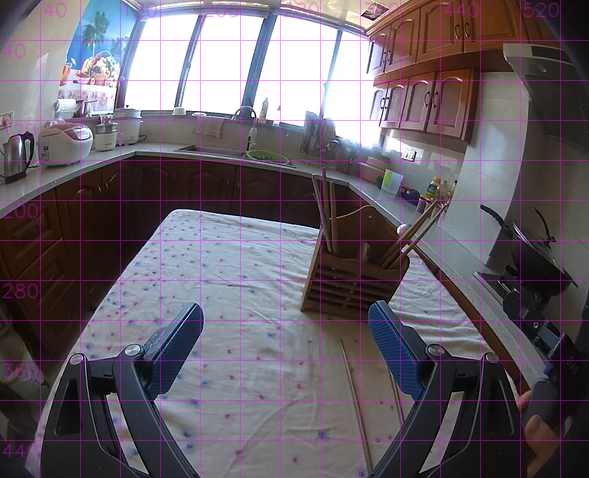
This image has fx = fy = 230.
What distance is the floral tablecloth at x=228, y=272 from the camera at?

Around 42.1cm

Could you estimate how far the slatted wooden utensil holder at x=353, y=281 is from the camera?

Around 33.5cm

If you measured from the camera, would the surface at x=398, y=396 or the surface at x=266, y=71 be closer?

The surface at x=398, y=396

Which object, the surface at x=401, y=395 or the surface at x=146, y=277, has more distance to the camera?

The surface at x=146, y=277

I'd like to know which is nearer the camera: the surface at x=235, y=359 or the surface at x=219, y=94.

The surface at x=235, y=359

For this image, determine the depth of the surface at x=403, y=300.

Around 44.5cm

